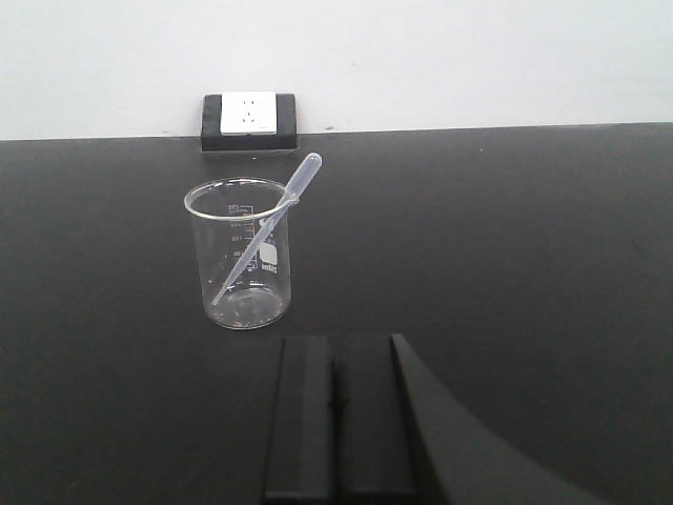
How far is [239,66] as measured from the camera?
2.774 ft

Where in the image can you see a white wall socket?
(249, 117)

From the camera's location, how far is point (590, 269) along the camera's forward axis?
0.470 metres

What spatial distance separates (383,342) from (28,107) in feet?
3.041

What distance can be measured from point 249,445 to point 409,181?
0.623 meters

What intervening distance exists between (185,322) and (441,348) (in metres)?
0.198

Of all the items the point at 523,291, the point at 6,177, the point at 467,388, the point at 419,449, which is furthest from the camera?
the point at 6,177

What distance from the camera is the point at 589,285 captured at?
1.466 ft

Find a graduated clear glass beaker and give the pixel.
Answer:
[211, 247]

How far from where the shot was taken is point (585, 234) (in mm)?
534

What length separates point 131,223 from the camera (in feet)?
1.900

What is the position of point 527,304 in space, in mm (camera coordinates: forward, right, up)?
(423, 154, -55)

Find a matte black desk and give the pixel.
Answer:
(505, 242)

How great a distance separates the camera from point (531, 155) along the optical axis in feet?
2.534

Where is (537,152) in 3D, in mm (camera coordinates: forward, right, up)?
(782, 301, 128)

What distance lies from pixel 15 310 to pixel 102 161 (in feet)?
1.272

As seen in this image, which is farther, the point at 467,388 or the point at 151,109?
the point at 151,109

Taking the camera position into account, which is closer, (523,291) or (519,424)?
(519,424)

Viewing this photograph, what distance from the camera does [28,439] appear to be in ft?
1.009

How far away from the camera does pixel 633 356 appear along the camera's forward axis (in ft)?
1.198
